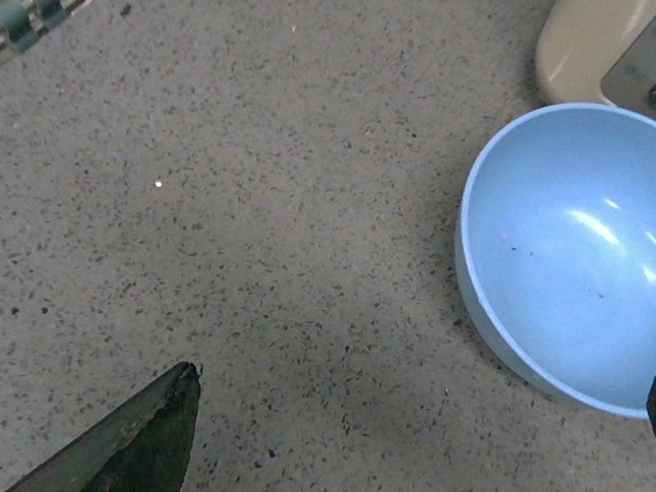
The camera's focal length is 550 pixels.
The counter at (276, 224) is how far from the camera? (in inches) Answer: 10.1 inches
Which is the far one, the surface at (392, 0) or the surface at (315, 357)? Answer: The surface at (392, 0)
Is the surface at (615, 342) nearer the camera than the surface at (29, 34), or is it the reverse? Answer: The surface at (615, 342)
Measure the straight-line distance from the surface at (392, 0) to the counter at (276, 224). (in inches) Answer: 6.3 inches
Between the surface at (383, 209) and the surface at (615, 342), what's the distance? (in inches) Answer: 5.0 inches
distance from camera to the surface at (383, 209)? (in inches) Answer: 10.4 inches
